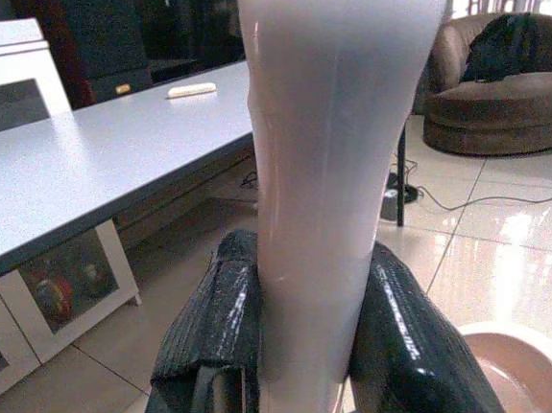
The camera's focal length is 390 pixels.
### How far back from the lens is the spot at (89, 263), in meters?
1.172 metres.

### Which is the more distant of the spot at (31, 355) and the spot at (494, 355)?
The spot at (31, 355).

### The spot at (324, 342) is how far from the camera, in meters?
0.075 metres.

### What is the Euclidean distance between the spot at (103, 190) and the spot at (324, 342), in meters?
0.457 metres.

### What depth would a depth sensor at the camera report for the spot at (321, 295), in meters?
0.068 metres.

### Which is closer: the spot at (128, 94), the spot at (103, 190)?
The spot at (103, 190).

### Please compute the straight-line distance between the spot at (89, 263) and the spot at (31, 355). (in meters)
0.286 metres.

